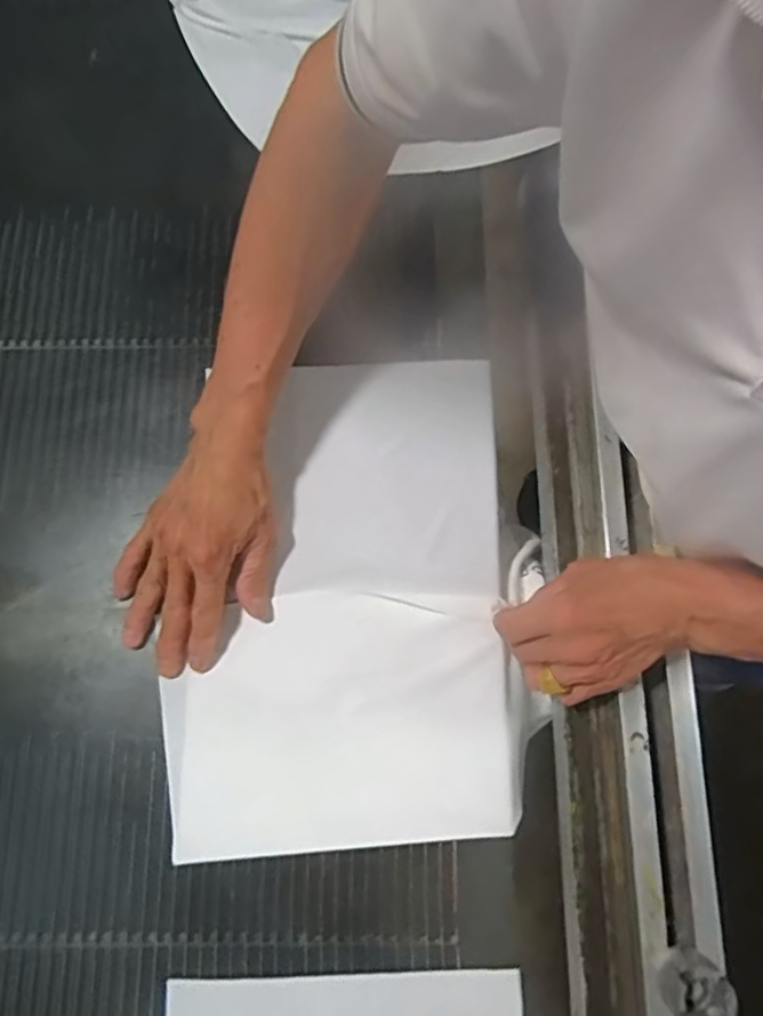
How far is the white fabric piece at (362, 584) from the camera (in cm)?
48.0
